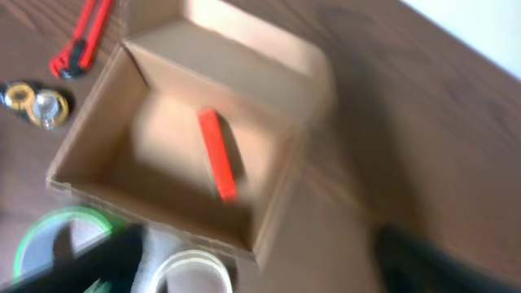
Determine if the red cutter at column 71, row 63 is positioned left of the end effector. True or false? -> true
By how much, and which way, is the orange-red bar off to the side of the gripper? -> left: 60 millimetres
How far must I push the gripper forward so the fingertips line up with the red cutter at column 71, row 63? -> 251 millimetres
